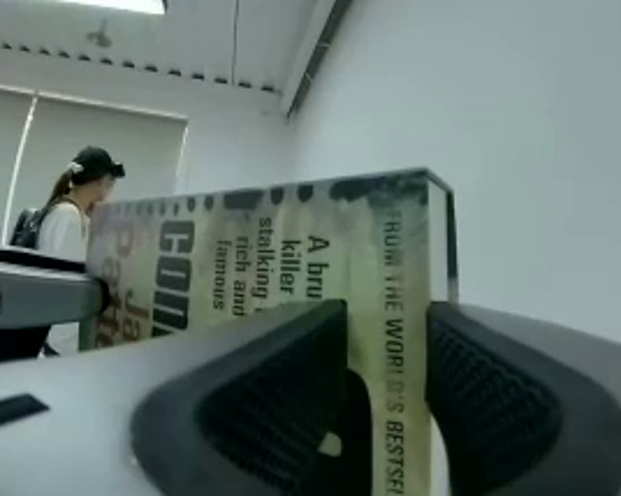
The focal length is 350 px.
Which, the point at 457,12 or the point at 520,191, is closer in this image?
the point at 520,191

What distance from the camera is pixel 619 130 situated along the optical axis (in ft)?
1.111

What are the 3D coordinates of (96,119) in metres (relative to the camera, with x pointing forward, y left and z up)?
(3.349, 2.300, 1.183)

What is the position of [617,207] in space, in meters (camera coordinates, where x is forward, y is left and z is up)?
(0.365, -0.412, 0.028)

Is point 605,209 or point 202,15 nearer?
point 605,209

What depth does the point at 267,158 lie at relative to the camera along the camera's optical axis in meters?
3.586

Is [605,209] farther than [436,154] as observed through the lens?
No

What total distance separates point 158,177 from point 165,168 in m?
0.116

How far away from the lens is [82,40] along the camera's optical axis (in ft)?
8.785

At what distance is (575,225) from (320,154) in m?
1.859

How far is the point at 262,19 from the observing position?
2.213 meters

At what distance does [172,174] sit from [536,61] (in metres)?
3.570

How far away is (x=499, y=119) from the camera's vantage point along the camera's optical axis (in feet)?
1.948

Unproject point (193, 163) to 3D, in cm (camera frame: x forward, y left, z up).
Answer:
(347.6, 119.7, 79.8)

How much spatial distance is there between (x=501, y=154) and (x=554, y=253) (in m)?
0.228

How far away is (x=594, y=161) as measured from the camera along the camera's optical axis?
39.1 centimetres

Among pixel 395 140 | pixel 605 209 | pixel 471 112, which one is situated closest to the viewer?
pixel 605 209

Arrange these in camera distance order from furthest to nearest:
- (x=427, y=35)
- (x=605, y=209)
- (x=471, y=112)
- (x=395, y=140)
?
(x=395, y=140) → (x=427, y=35) → (x=471, y=112) → (x=605, y=209)

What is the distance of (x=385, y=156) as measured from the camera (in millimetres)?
1179

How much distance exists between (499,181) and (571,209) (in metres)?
0.184

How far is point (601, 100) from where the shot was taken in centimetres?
35.9

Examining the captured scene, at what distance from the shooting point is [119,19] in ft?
7.673

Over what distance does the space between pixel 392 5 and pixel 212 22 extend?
1785 mm
